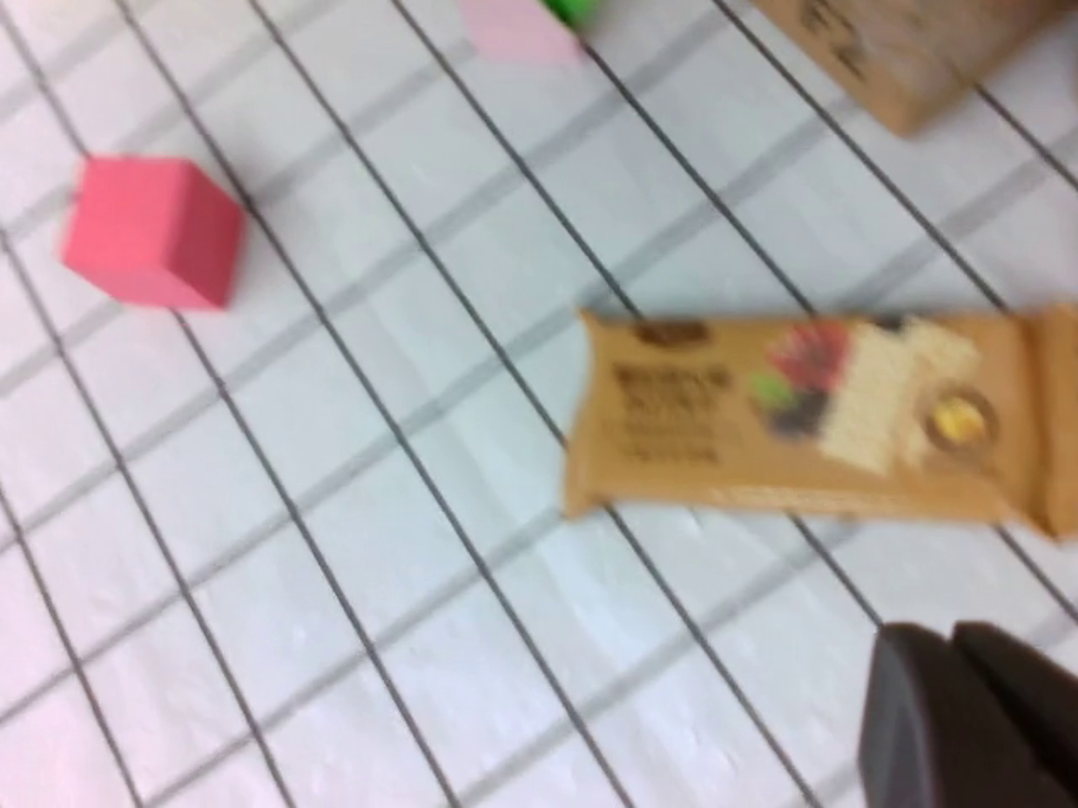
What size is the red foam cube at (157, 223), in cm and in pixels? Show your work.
True size ≈ 4.7 cm
Endpoints: (138, 303), (173, 159)
Size in pixels = √((173 − 138)² + (303 − 159)²) = 148 px
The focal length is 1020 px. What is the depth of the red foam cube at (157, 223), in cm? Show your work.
Depth = focal length × true size / size in pixels = 1020 × 4.7 / 148 = 32.4 cm
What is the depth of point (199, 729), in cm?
30.1
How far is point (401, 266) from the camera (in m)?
0.324
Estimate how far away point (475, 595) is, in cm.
29.4
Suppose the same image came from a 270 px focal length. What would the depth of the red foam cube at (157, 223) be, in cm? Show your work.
Depth = focal length × true size / size in pixels = 270 × 4.7 / 148 = 8.6 cm
